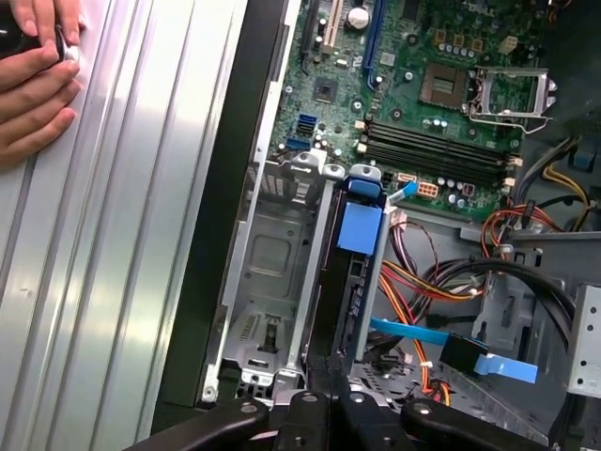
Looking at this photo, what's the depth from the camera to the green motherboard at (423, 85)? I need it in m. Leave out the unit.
0.357

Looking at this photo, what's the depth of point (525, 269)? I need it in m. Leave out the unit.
0.287

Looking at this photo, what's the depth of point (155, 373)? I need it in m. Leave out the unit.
0.358

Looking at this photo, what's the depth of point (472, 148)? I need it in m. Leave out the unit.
0.352

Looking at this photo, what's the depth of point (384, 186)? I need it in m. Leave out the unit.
0.353

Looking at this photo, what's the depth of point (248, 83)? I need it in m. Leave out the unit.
0.192

